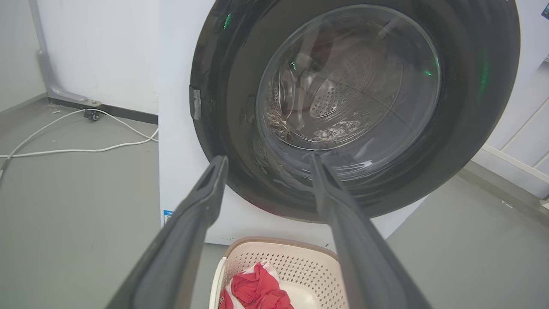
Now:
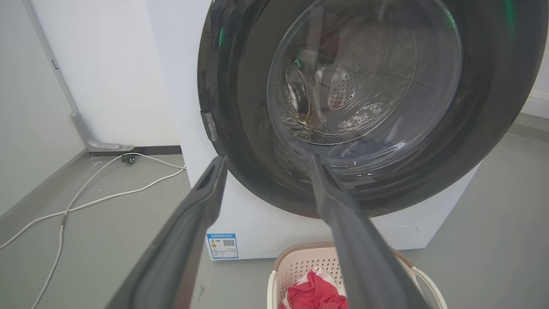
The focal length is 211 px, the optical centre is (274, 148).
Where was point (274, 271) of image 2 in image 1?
[225, 257]
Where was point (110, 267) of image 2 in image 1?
[50, 225]
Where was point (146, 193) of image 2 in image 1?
[104, 156]
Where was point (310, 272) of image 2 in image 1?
[258, 264]
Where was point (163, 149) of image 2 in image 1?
[132, 114]
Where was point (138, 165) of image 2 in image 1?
[101, 124]
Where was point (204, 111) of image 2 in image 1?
[193, 87]
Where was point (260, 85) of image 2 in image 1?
[253, 76]
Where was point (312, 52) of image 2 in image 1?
[307, 57]
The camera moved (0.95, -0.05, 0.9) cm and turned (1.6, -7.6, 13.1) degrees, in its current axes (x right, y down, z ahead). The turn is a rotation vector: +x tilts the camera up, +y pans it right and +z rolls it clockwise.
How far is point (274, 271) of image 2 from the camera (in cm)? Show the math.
Match in image 1: (225, 257)
Lens distortion: small
With the camera's turn undone = (225, 257) rotated by (-1.6, 7.6, -13.1) degrees = (279, 268)
Disparity in x = 279 - 274 = 5 px, too small to triangulate
Depth by eye ~ 42.8 cm
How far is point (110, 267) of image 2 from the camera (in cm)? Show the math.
Match in image 1: (50, 225)
Lens distortion: too large to triangulate
Depth by eye ~ 60.0 cm
